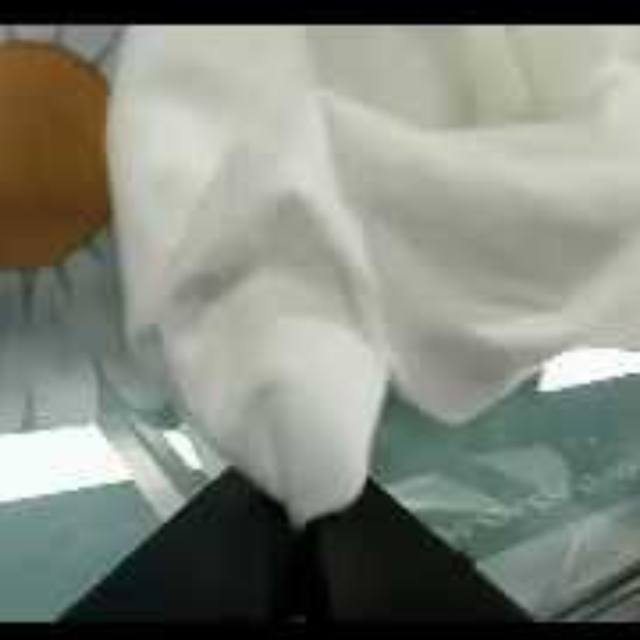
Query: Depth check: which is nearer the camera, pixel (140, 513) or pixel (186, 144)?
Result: pixel (186, 144)
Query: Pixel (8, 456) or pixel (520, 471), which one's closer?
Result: pixel (8, 456)
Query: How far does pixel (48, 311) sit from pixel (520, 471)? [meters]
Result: 0.214
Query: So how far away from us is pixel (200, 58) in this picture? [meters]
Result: 0.168
